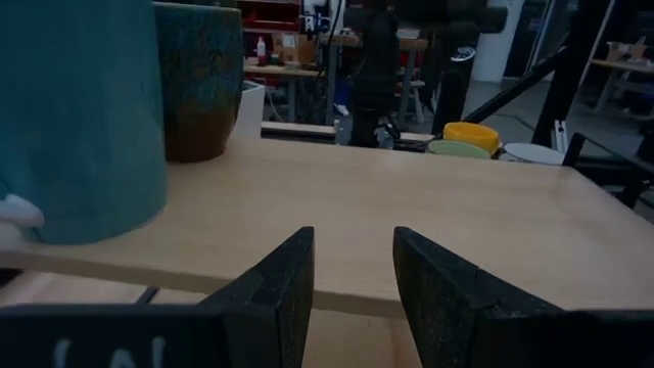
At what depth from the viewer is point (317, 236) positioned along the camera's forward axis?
0.612 ft

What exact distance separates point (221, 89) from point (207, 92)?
0.41 inches

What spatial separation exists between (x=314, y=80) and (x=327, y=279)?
8.473ft

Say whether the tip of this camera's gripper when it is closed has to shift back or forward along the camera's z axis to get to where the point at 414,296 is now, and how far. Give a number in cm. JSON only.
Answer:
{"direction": "back", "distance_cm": 2.2}

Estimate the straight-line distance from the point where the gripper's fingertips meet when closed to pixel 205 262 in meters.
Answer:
0.09

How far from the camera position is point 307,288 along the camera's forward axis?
0.09 metres

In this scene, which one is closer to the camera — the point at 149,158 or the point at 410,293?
the point at 410,293

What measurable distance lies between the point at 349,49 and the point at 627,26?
13.377ft

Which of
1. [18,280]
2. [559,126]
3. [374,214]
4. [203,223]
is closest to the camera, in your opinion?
[203,223]

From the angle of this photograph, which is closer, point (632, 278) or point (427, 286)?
point (427, 286)

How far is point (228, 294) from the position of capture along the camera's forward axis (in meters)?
0.06

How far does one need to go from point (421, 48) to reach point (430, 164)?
2.12 meters

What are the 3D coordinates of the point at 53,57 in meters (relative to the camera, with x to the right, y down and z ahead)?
(-0.107, -0.050, 0.127)

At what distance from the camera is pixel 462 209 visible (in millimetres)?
227

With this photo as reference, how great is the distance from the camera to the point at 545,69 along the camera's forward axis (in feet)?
1.94

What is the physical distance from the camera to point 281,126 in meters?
0.78

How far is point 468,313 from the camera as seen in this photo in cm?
6.2

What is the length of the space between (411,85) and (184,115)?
8.365 feet

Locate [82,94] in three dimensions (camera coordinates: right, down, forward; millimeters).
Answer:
(-105, -39, 139)

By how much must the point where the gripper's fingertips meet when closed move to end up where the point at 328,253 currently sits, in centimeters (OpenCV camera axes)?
(-1.1, 1.6, 6.4)

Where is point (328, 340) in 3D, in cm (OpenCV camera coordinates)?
(-0.1, 13.6, 29.2)

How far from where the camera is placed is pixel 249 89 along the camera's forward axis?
0.59 meters

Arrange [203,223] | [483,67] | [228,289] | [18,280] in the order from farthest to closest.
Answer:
[483,67]
[18,280]
[203,223]
[228,289]

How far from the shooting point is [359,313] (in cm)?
15.1

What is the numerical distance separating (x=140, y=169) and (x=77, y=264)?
0.178 feet

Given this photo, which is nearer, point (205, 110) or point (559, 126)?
point (205, 110)

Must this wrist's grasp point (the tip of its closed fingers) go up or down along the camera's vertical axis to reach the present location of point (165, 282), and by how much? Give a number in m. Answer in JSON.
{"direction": "down", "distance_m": 0.027}
